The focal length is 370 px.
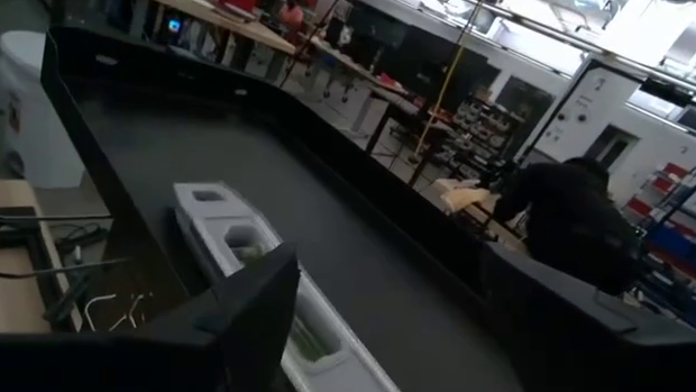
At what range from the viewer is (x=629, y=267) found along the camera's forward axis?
121.0 cm

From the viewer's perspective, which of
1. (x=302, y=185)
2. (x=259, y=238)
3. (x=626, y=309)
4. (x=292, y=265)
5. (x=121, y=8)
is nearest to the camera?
(x=626, y=309)

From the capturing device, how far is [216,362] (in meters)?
0.060

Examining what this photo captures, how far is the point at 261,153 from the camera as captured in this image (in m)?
0.354

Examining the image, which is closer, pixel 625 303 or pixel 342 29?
pixel 625 303

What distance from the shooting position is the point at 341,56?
3724 millimetres

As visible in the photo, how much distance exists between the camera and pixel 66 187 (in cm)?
180.6

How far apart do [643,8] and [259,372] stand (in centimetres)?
494.7

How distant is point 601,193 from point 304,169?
1527mm

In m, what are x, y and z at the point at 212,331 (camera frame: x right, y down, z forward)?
(-0.022, 0.022, 0.060)

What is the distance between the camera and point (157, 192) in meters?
0.234

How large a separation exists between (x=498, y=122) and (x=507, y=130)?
0.120 m

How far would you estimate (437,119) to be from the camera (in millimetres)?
2787

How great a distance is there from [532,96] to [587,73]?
550 mm

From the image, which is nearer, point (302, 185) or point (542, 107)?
point (302, 185)

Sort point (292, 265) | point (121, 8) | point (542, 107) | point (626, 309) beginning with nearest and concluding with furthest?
point (626, 309), point (292, 265), point (121, 8), point (542, 107)

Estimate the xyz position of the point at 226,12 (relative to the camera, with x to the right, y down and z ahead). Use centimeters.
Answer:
(-83.7, -125.8, 250.7)

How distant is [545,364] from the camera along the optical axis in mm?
77

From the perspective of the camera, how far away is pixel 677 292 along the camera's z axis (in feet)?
9.190

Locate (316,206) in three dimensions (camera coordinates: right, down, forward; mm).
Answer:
(-28, 9, 320)

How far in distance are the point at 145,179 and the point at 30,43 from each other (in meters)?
2.204

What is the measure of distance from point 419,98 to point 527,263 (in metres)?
3.045
